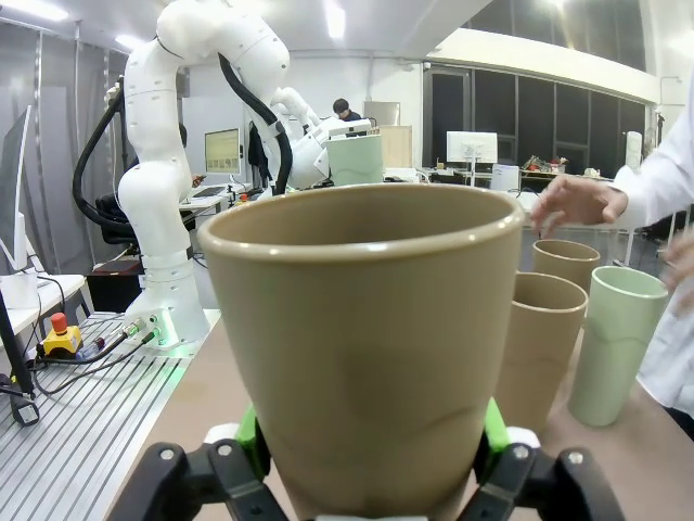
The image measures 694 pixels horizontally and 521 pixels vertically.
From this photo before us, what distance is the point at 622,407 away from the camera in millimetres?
343

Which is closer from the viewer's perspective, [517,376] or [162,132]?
[517,376]

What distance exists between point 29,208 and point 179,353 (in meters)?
3.392

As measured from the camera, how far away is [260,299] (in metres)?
0.063

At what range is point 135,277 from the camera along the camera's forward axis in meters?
2.107

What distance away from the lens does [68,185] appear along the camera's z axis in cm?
339.5

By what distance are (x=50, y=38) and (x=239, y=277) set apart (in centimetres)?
450.4

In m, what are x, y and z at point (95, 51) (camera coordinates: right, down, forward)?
(-2.991, -2.655, 3.399)

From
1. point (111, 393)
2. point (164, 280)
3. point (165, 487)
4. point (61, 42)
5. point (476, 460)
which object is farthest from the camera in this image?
point (61, 42)

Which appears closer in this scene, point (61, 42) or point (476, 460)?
point (476, 460)

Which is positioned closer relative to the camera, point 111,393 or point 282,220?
point 282,220

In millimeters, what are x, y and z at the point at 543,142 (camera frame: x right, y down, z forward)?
(3417, -2279, 5880)

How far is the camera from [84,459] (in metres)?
0.463

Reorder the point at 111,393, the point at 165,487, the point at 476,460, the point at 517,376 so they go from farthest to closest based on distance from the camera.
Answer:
1. the point at 111,393
2. the point at 517,376
3. the point at 476,460
4. the point at 165,487

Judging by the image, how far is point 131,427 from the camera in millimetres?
554

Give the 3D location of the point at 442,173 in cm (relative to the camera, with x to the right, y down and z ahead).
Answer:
(133.0, -139.8, 513.9)

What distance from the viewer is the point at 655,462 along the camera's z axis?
0.274m

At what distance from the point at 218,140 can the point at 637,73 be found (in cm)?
663.9

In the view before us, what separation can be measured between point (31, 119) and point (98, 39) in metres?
1.475

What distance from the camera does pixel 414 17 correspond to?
12.706 ft

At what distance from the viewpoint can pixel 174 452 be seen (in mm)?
84

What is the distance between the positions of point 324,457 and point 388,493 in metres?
0.019

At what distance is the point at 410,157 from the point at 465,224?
2.333 m
